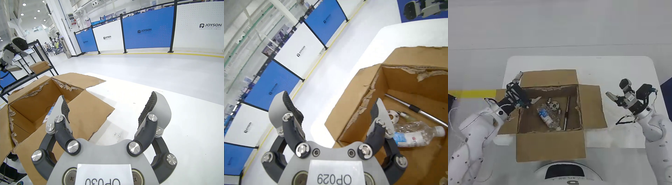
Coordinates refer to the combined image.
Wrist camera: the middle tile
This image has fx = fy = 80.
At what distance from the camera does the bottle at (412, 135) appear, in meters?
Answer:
0.231
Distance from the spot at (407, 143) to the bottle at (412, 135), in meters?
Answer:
0.031
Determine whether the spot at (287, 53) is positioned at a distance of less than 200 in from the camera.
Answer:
yes
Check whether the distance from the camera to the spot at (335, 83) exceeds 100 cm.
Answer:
yes
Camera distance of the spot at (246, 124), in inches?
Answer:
86.8
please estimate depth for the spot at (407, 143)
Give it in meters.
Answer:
0.227
